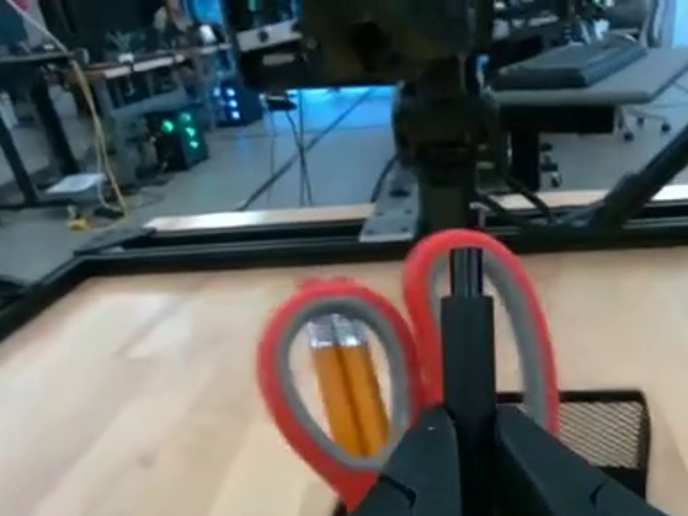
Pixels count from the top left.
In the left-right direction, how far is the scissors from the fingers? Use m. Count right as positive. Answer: -0.029
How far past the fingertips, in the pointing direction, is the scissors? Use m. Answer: 0.031
